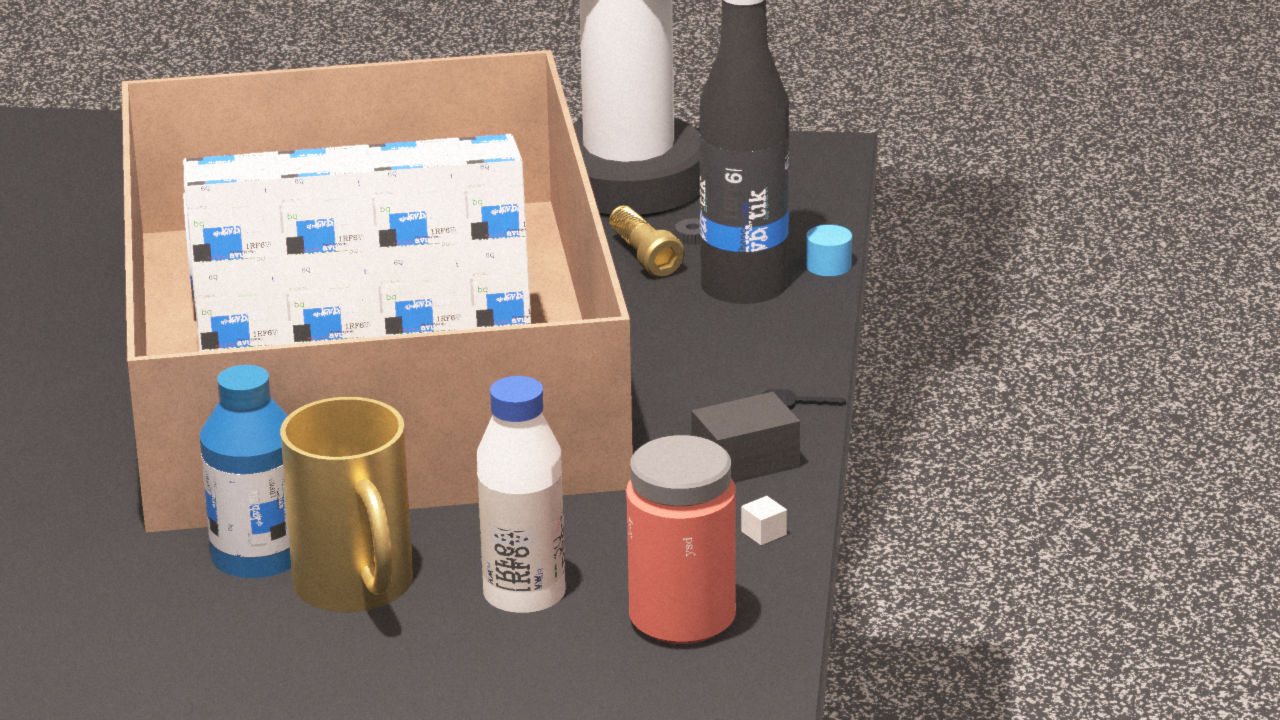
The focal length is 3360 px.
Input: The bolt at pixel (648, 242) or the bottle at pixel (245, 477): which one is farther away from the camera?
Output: the bolt
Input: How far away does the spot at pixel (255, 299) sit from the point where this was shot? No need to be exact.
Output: 2.1 m
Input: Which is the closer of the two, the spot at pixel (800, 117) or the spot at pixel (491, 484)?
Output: the spot at pixel (491, 484)
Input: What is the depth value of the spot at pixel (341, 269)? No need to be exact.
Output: 2.1 m
